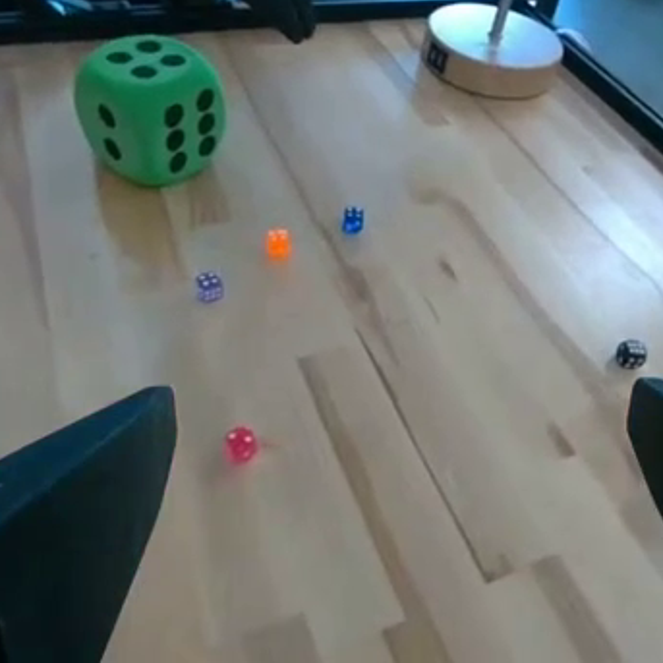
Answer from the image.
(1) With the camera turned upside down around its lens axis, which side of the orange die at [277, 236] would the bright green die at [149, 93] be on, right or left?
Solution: Right
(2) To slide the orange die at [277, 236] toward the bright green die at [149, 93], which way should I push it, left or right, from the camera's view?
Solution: Left
